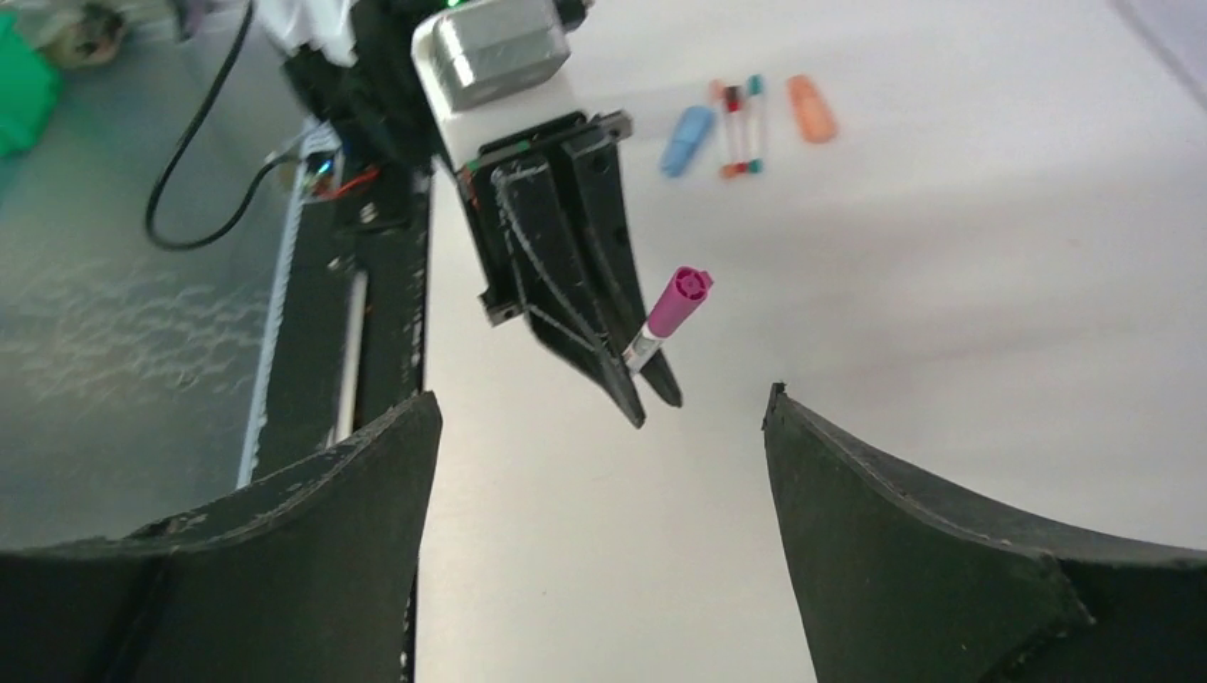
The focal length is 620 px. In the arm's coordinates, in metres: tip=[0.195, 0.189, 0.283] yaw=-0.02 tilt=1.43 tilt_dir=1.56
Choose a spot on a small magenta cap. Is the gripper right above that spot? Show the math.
Small magenta cap: at (689, 285)
Where the gripper would land: (631, 590)
Gap right in the image: about 0.025 m
Gap up in the image: about 0.048 m
Image right, in the arm's axes = (cos(yaw), sin(yaw)) = (cos(-0.02), sin(-0.02)) = (1.000, -0.020)
Image up, in the arm's axes = (-sin(yaw), cos(yaw)) = (0.020, 1.000)
Move = gap right * image right + gap up * image up = 0.025 * (1.000, -0.020) + 0.048 * (0.020, 1.000) = (0.026, 0.048) m
Goal = tip + move = (0.195, 0.189) + (0.026, 0.048) = (0.221, 0.237) m
Distance to move = sqrt(0.026^2 + 0.048^2) = 0.055 m
Lined up (within 0.02 m)? 0.055 >= 0.02, so no
